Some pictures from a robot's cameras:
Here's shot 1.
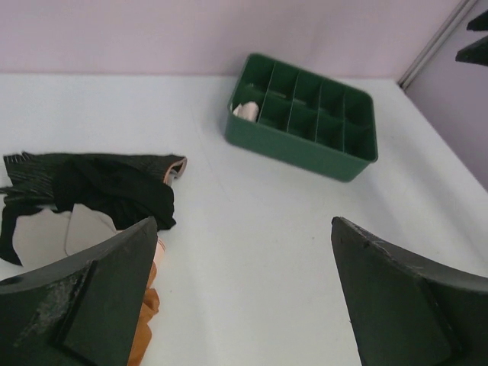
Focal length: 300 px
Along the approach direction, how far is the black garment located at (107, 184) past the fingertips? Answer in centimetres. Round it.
20 centimeters.
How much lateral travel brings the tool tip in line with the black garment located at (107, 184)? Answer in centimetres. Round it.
Left by 20 centimeters.
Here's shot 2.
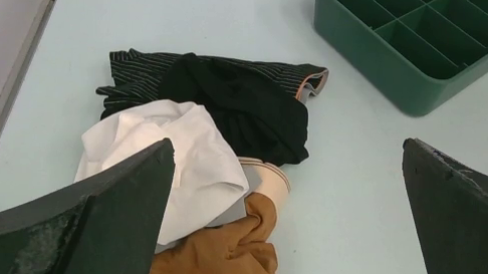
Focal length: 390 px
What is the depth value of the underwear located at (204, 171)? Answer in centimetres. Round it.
35 centimeters.
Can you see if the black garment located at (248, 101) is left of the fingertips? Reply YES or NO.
YES.
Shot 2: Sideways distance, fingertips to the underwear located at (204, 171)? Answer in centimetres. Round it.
Left by 8 centimeters.
